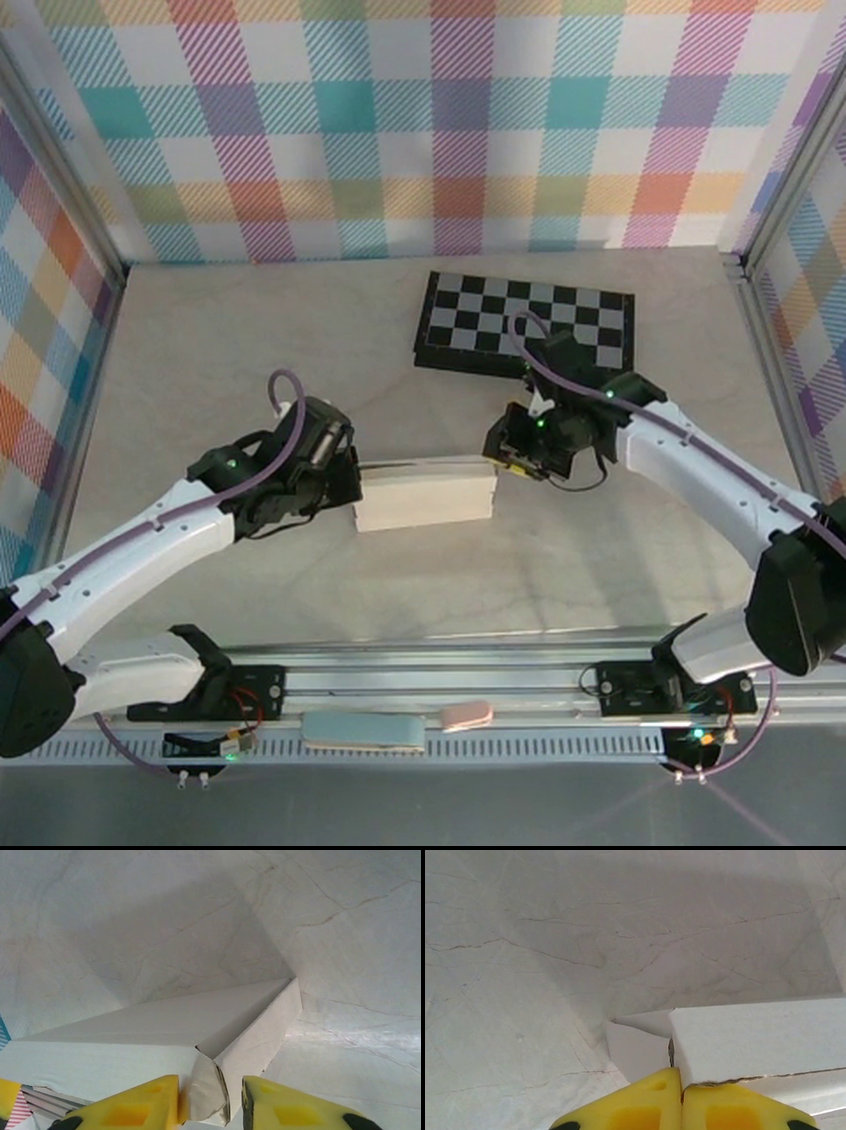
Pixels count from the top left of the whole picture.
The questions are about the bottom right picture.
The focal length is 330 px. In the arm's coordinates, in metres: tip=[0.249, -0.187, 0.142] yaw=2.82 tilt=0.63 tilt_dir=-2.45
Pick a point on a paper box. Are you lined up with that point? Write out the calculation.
Paper box: pixel (816, 1030)
Going straight down, the gripper lands at: (630, 1047)
Gap right in the picture ≈ 0.042 m
Gap up in the picture ≈ 0.015 m
Picture right, in the arm's axes = (cos(yaw), sin(yaw)) = (cos(2.82), sin(2.82)) = (-0.949, 0.316)
Picture up, in the arm's axes = (-sin(yaw), cos(yaw)) = (-0.316, -0.949)
Move = gap right × picture right + gap up × picture up = 0.042 × (-0.949, 0.316) + 0.015 × (-0.316, -0.949) = (-0.045, -0.001) m
New position = tip + move = (0.249, -0.187) + (-0.045, -0.001) = (0.204, -0.188) m
Distance to move = √((-0.045)² + (-0.001)²) = 0.045 m
Lined up (within 0.02 m)? 0.045 ≥ 0.02, so no
